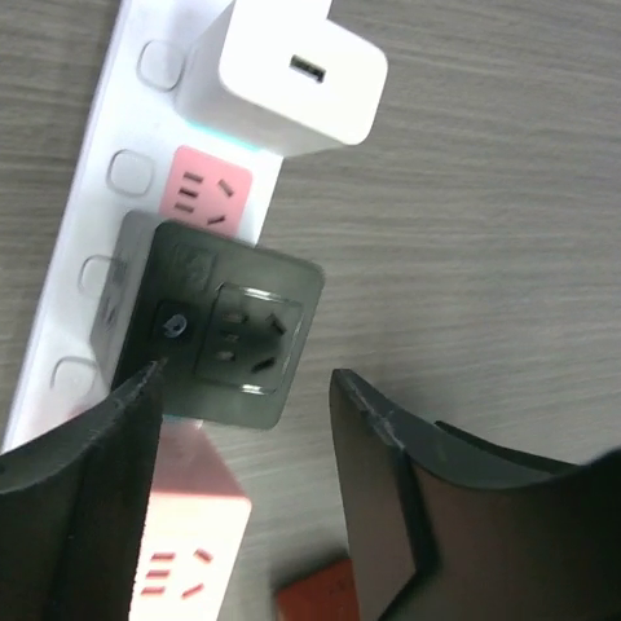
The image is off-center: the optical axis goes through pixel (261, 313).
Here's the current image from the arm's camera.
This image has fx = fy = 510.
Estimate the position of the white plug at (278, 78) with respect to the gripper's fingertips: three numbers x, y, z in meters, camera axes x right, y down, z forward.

(0.009, -0.088, 0.000)

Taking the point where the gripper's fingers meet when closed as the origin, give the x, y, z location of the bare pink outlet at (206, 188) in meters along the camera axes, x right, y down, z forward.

(-0.019, -0.069, 0.055)

